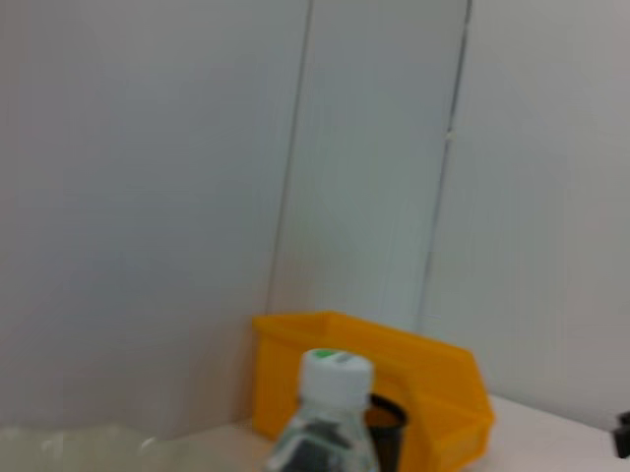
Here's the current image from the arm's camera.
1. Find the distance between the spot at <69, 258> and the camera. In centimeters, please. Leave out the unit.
46.0
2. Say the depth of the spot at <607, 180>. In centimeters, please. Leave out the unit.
85.7
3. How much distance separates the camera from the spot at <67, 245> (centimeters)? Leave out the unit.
45.6
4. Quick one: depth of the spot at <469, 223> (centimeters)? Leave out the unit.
95.9
